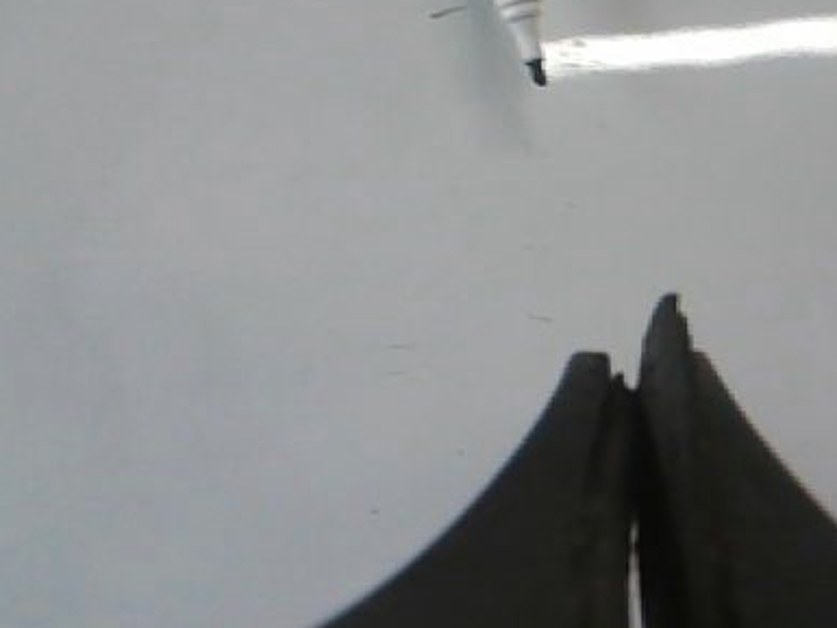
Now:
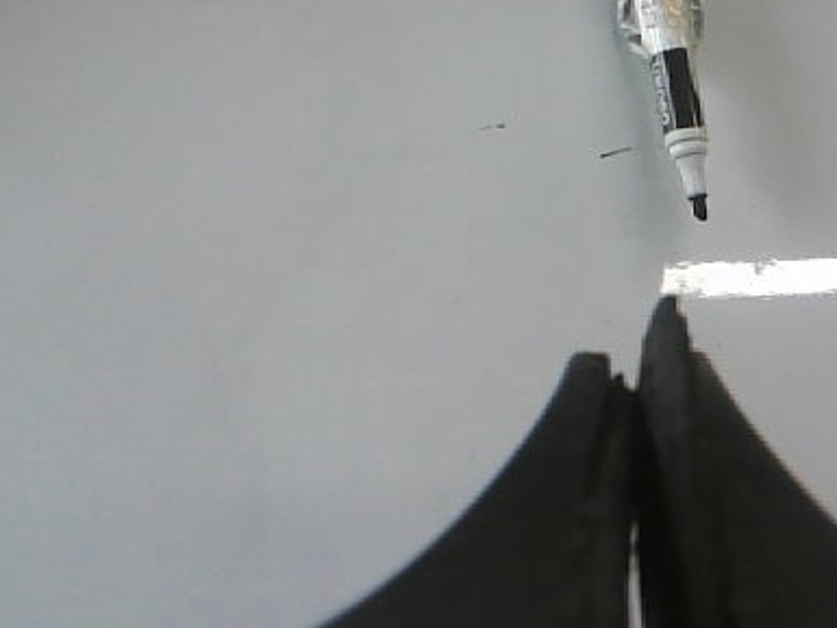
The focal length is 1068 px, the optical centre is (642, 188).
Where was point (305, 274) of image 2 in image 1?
[121, 167]
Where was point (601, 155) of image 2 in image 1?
[430, 15]
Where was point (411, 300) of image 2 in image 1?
[243, 185]
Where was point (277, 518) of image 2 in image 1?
[130, 414]
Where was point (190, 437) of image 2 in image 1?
[23, 344]
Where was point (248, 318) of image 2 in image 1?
[66, 217]
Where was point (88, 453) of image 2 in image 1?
out of view
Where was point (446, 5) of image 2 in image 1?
out of view
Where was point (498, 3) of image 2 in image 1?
out of view
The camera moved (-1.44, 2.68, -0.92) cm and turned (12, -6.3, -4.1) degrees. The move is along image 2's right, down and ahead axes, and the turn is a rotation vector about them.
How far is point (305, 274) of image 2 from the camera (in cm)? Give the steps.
In image 1: (121, 167)
Lens distortion: small
Corrected for the turn = (121, 167) rotated by (-12, 6.3, 4.1) degrees = (248, 357)
Parallax in y = 357 − 274 = 83 px
Pixels from centre = 357 − 188 = 169 px
Depth = (focal length × move down − pixels from centre × move ahead) / parallax = (1068 × 2.68 − 169 × (-0.92)) / 83 = (2862.24 − (-155.48)) / 83 = 3017.72 / 83 = 36.4 cm
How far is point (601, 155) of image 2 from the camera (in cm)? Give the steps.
In image 1: (430, 15)
Lens distortion: small
Corrected for the turn = (430, 15) rotated by (-12, 6.3, 4.1) degrees = (557, 231)
Parallax in y = 231 − 155 = 76 px
Pixels from centre = 231 − 188 = 43 px
Depth = (focal length × move down − pixels from centre × move ahead) / parallax = (1068 × 2.68 − 43 × (-0.92)) / 76 = (2862.24 − (-39.56)) / 76 = 2901.8 / 76 = 38.2 cm
